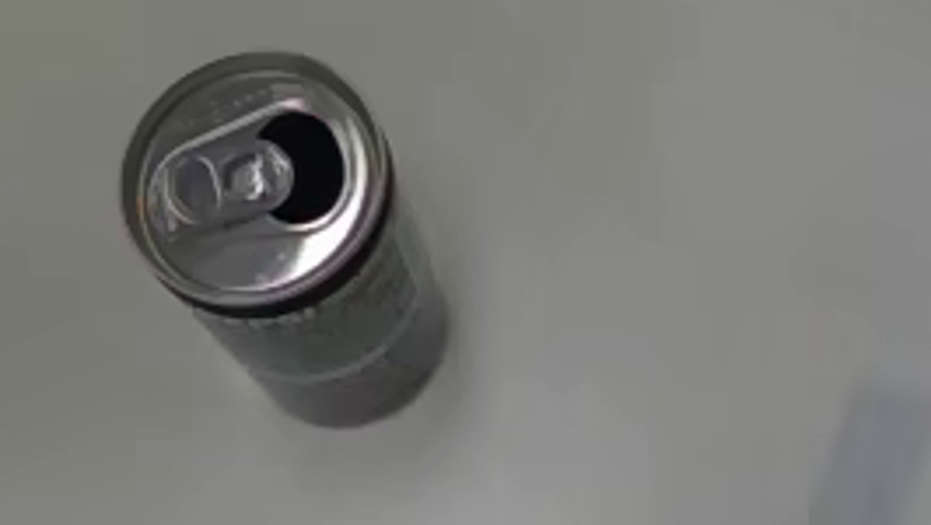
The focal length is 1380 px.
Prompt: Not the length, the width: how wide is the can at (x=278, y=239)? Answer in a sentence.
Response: My estimate is 0.045 m.

